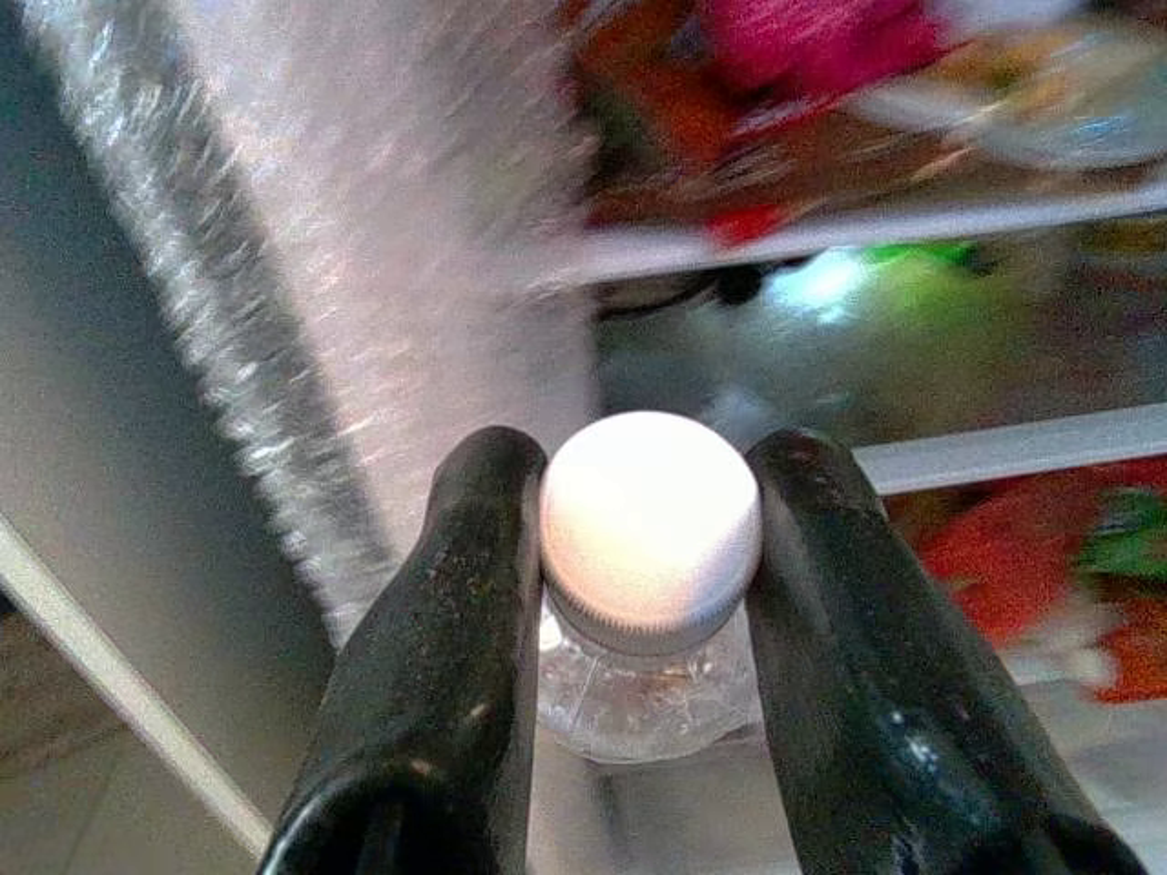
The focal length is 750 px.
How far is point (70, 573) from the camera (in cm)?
30.8
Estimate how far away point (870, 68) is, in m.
0.302
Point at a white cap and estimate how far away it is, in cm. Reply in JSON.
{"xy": [650, 514], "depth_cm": 8.5}
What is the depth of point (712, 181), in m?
0.308
